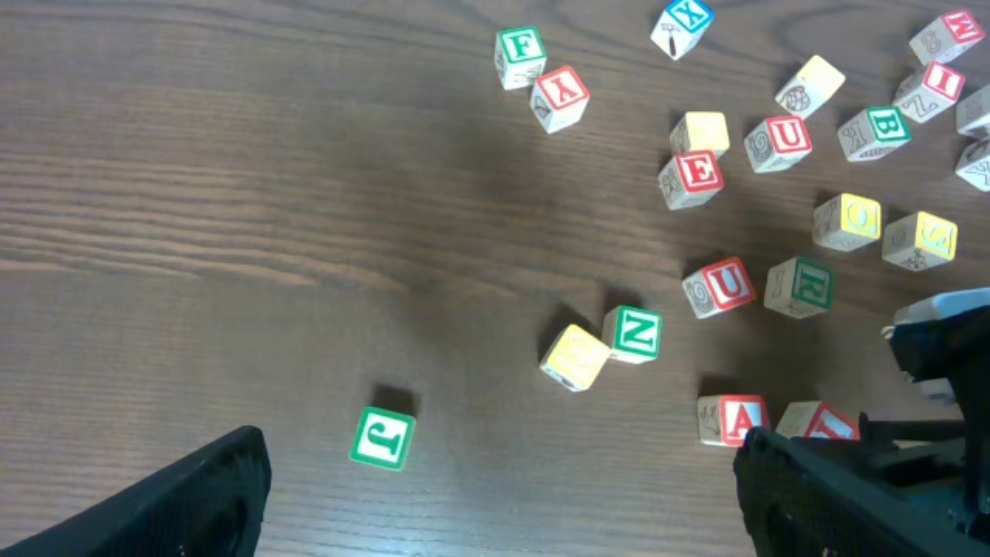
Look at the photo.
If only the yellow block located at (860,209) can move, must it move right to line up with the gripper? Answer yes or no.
No.
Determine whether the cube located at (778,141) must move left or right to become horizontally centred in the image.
Left.
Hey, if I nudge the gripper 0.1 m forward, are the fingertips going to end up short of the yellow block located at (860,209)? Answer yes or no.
Yes.
